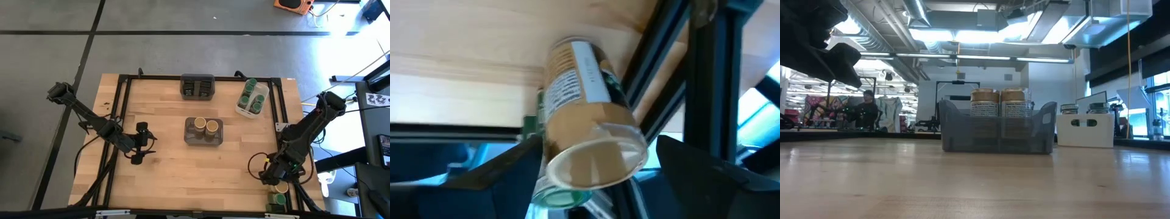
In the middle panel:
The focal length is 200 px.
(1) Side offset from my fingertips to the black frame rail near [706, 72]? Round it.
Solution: Right: 6 cm.
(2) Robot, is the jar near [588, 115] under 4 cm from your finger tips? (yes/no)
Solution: Yes.
